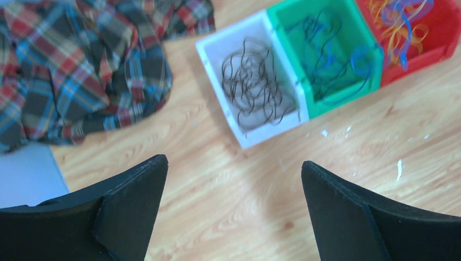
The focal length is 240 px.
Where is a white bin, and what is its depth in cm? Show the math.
Location: (221, 43)
Edge pixels: (228, 26), (278, 134)
Apparent size = √((278 - 228)² + (134 - 26)²) = 119 px
Physical size ≈ 18.6 cm
Distance = focal length × physical size / apparent size = 240 × 18.6 / 119 = 37.5 cm
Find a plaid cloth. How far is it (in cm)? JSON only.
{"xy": [85, 73], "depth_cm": 41.0}
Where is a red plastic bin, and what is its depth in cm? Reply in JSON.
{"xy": [442, 19], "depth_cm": 34.6}
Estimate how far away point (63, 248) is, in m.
0.06
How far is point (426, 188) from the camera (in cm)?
38.6
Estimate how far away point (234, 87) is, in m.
0.42
